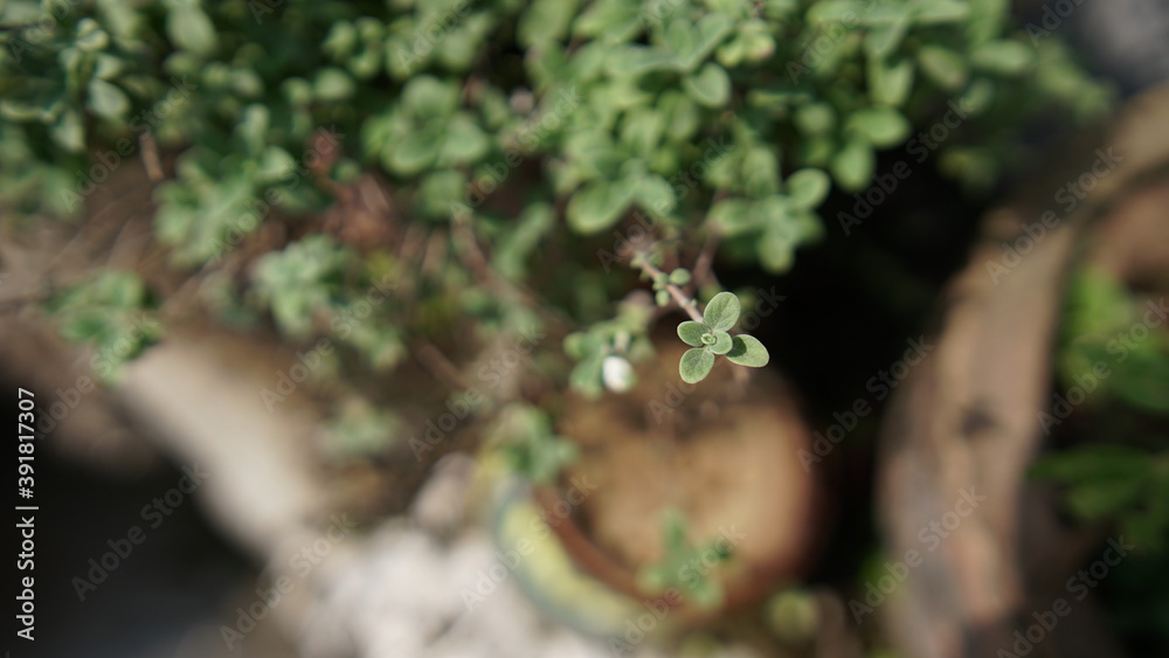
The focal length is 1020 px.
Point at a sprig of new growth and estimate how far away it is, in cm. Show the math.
Position in the image: (706, 329)
Endpoints: (638, 255), (749, 367)
Span in the image = sqrt((749 - 638)**2 + (367 - 255)**2) = 158 px
Real span ~ 3.7 cm
Distance from the camera = focal length * real span / span in the image = 1020 * 3.7 / 158 = 23.9 cm
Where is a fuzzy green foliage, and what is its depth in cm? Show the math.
Position in the image: (686, 565)
Endpoints: (662, 515), (717, 607)
Span in the image = sqrt((717 - 662)**2 + (607 - 515)**2) = 107 px
Real span ~ 3.6 cm
Distance from the camera = focal length * real span / span in the image = 1020 * 3.6 / 107 = 34.3 cm
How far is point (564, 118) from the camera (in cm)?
30.7
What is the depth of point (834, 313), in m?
0.49
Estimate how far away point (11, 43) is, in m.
0.28
